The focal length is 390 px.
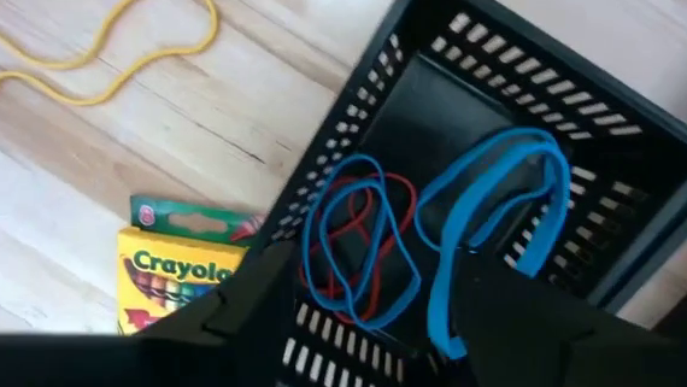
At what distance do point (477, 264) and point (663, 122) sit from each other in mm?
88

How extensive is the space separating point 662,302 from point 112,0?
298 mm

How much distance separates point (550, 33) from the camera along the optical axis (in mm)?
169

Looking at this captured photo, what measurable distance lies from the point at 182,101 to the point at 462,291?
0.506 feet

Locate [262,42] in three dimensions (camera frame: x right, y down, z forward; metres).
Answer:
(-0.037, -0.069, 0.176)

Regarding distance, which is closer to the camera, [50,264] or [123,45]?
[123,45]

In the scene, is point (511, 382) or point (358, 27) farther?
point (358, 27)

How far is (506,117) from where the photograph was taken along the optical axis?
0.576 ft

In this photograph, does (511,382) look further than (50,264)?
No

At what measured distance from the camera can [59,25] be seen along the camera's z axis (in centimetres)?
17.9

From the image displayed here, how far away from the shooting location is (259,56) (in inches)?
6.98

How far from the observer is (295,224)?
6.59 inches

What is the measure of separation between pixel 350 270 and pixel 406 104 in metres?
0.08

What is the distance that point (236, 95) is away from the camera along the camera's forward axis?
182 millimetres

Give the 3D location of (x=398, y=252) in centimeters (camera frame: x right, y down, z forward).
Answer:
(2.7, 2.9, 19.1)

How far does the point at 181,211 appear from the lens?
19.5 centimetres

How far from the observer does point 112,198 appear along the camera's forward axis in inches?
7.76
